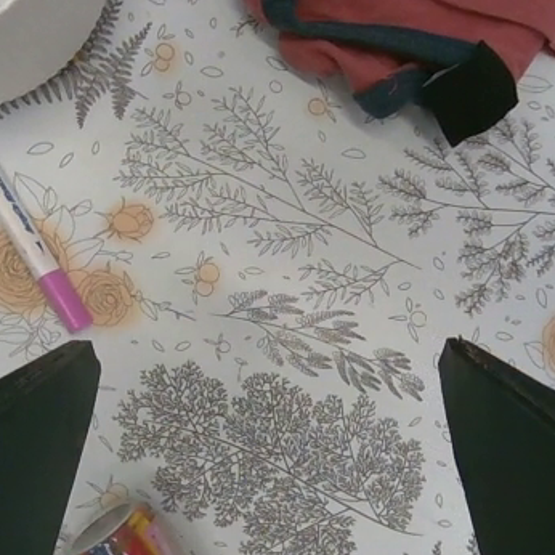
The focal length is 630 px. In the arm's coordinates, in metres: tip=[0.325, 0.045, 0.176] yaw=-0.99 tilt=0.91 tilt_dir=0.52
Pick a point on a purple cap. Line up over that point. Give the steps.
Purple cap: at (56, 286)
Going straight down, the gripper lands at: (247, 324)
Error right in the picture ≈ -0.089 m
Error up in the picture ≈ 0.019 m
Picture right, in the arm's axes = (cos(yaw), sin(yaw)) = (cos(-0.99), sin(-0.99)) = (0.549, -0.836)
Picture up, in the arm's axes = (-sin(yaw), cos(yaw)) = (0.836, 0.549)
Move = error right × picture right + error up × picture up = -0.089 × (0.549, -0.836) + 0.019 × (0.836, 0.549) = (-0.033, 0.085) m
New position = tip + move = (0.325, 0.045) + (-0.033, 0.085) = (0.292, 0.130) m
Distance to move = √((-0.033)² + 0.085²) = 0.091 m
Lined up before moving (within 0.02 m)? 0.091 ≥ 0.02, so no
